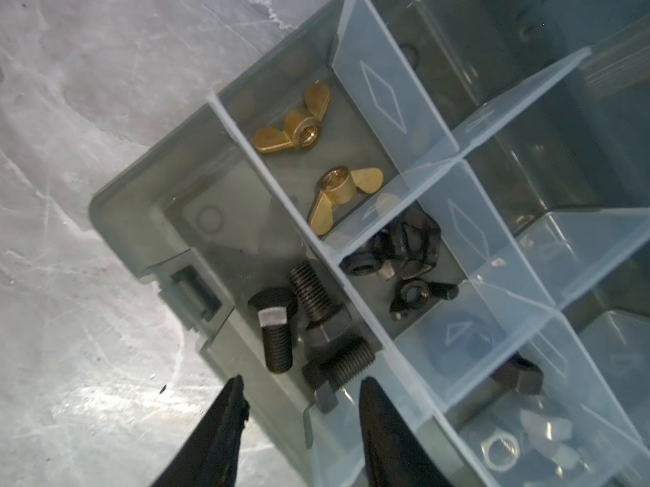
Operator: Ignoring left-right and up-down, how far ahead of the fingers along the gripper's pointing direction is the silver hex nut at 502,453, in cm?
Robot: Approx. 2.8 cm
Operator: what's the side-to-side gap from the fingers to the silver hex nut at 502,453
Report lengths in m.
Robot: Right by 0.121 m
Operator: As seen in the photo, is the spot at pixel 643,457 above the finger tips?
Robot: No
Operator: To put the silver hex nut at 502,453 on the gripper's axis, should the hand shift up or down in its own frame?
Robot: Down
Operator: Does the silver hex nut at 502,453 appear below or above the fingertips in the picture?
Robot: Below
